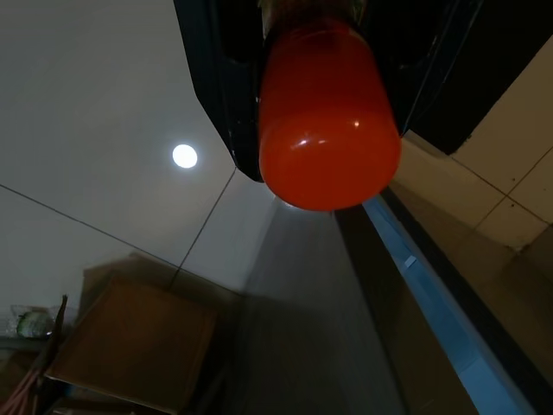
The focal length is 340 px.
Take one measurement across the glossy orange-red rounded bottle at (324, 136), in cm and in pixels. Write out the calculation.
Physical size ~ 3.6 cm
Edge pixels: (291, 32), (347, 208)
Apparent size = sqrt((347 - 291)**2 + (208 - 32)**2) = 185 px
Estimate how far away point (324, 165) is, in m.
0.062
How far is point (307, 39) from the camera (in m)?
0.064
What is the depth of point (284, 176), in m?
0.064
